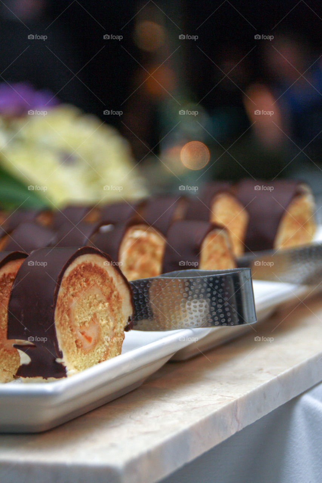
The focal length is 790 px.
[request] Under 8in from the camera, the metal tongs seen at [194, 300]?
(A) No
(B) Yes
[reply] A
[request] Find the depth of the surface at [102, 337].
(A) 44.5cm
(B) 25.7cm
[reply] A
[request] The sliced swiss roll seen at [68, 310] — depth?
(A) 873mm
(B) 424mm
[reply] B
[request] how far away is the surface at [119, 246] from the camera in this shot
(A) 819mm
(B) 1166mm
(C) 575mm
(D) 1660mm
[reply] C
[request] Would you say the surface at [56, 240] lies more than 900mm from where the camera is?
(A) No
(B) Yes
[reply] A
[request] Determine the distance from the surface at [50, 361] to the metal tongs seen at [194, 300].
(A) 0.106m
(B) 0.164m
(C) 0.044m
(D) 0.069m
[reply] A
